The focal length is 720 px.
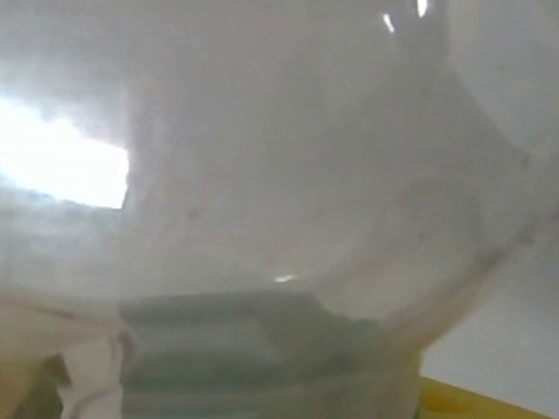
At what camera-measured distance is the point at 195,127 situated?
0.241 metres

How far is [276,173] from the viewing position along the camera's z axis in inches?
9.21

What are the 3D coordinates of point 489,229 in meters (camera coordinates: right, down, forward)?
(0.062, 0.005, 0.221)

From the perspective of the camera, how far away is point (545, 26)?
238 mm

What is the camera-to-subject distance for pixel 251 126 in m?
0.238

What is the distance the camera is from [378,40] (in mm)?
243

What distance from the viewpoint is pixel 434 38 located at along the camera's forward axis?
24.1cm

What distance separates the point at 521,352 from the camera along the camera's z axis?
0.207 m

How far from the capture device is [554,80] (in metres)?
0.231

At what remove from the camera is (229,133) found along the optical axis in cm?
23.9
